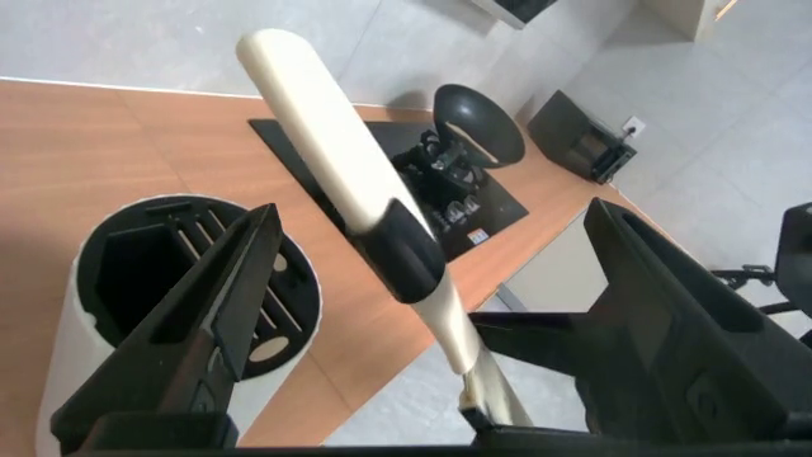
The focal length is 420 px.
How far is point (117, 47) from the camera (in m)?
0.55
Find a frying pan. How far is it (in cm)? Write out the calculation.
Pixel: (472, 121)
Edges: (435, 96), (518, 160)
Size in pixels = sqrt((518 - 435)**2 + (160 - 96)**2) = 105 px
True size ~ 24.6 cm
Depth = focal length * true size / size in pixels = 420 * 24.6 / 105 = 98.4 cm
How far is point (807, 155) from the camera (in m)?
1.43
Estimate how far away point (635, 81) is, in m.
1.66
